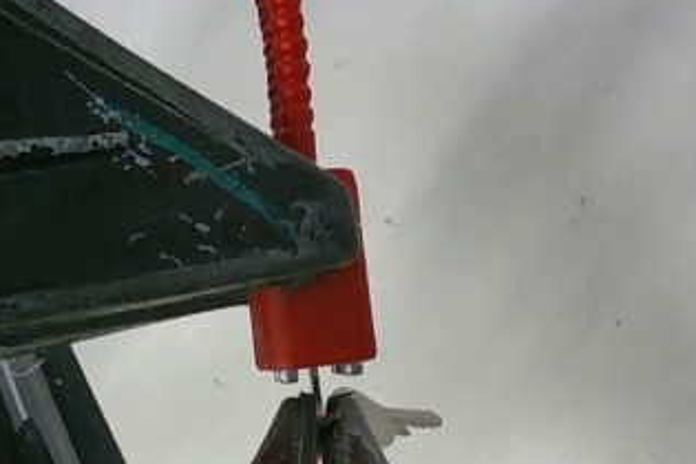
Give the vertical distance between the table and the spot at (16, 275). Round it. 15 cm
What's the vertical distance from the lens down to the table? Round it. 21 cm
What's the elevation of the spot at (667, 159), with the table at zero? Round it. 0 cm
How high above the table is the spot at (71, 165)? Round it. 15 cm
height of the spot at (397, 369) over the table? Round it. 0 cm
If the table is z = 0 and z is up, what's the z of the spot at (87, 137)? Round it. 15 cm
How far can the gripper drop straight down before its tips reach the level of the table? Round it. 10 cm
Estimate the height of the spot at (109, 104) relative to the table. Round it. 14 cm
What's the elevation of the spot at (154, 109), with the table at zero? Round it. 14 cm
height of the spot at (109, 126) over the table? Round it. 14 cm
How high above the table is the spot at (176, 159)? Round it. 14 cm
